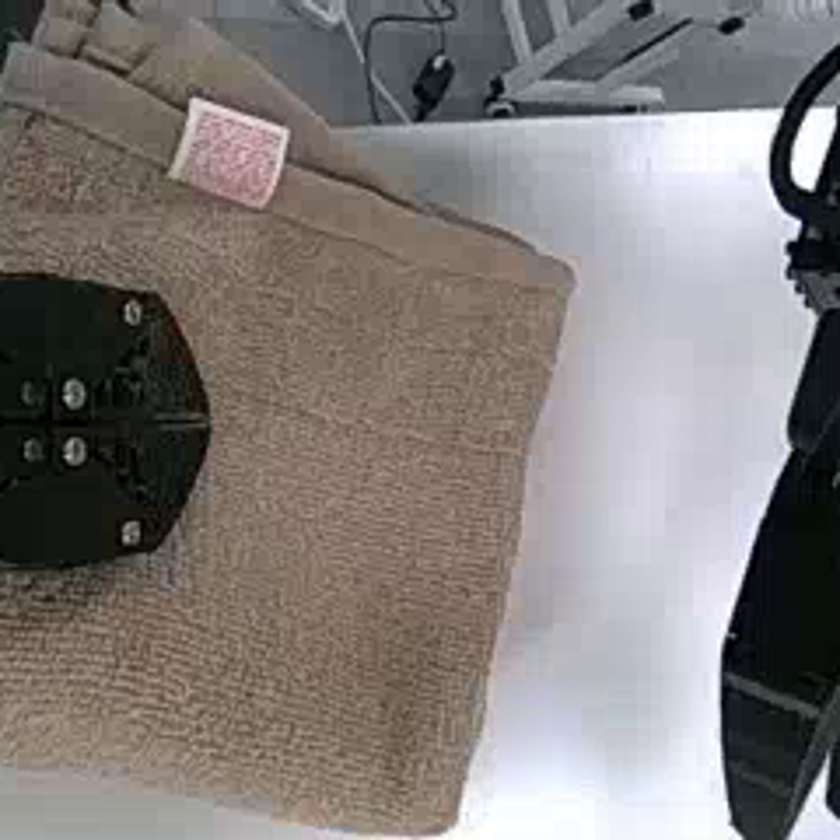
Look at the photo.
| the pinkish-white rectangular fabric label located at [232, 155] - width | 2.9 cm. |
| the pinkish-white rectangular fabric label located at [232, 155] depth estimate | 22.6 cm. |
